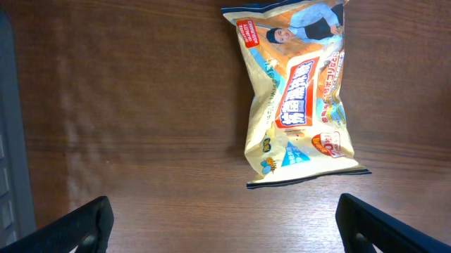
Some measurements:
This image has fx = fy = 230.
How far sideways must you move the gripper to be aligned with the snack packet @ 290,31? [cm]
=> Should be 6.4 cm right.
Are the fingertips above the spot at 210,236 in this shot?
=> Yes.
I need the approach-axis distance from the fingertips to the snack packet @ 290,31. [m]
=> Roughly 0.173 m ahead of the tips.
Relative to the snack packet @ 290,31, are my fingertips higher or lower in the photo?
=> The fingertips are lower in the photo.
